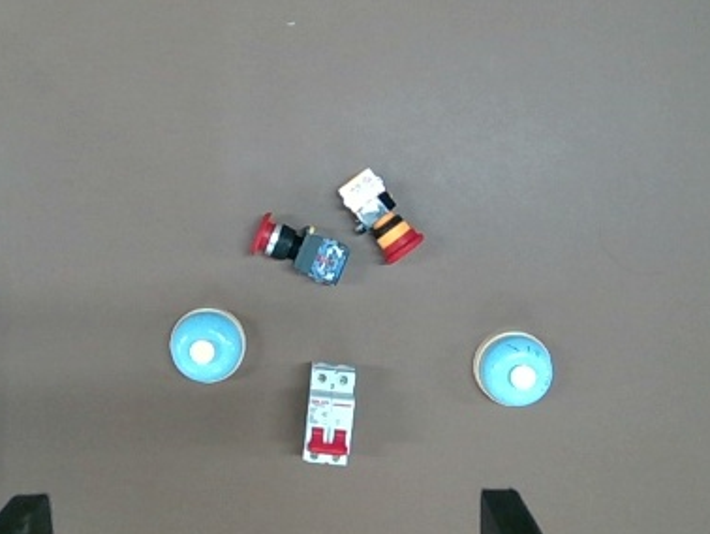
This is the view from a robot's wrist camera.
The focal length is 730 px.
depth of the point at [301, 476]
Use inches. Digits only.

25.3

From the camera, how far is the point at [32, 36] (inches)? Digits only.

23.8

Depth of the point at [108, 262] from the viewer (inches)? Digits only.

24.4

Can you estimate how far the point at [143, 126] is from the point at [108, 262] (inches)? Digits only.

4.8

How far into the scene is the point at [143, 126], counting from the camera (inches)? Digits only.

24.1

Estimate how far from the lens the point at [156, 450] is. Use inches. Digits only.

25.0

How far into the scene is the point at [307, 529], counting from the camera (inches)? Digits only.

25.4

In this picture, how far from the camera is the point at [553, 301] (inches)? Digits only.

25.2

